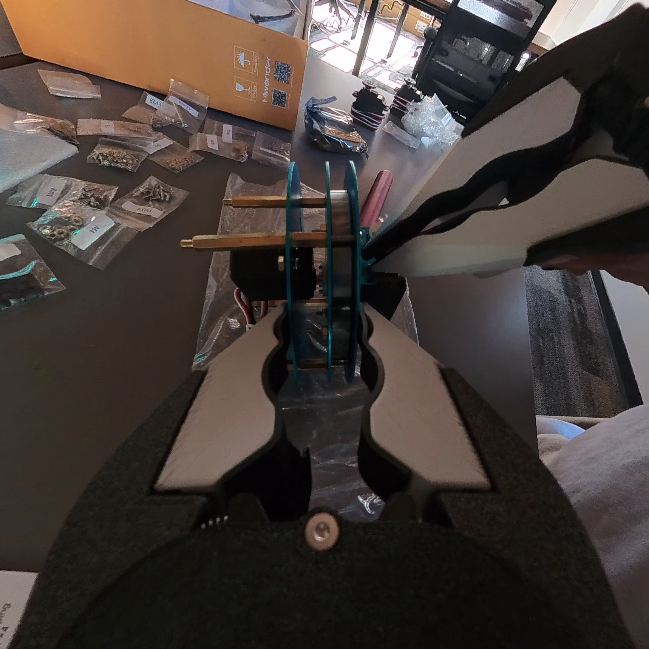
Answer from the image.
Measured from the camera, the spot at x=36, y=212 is 22.6 centimetres away.
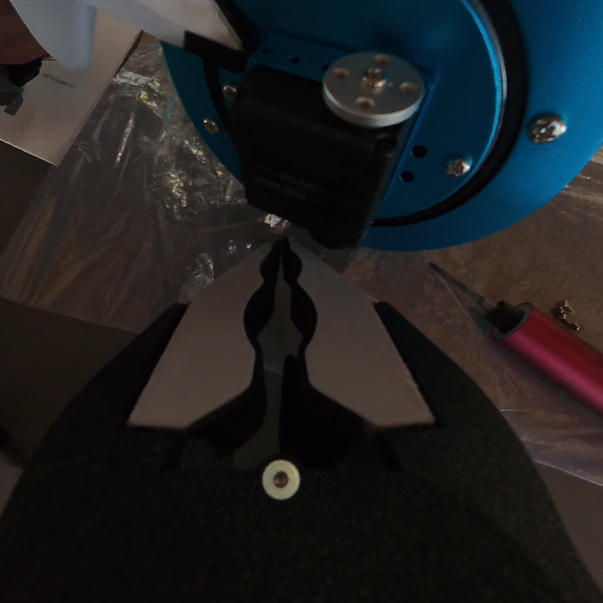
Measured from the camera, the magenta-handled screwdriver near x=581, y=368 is 13.1 centimetres away.
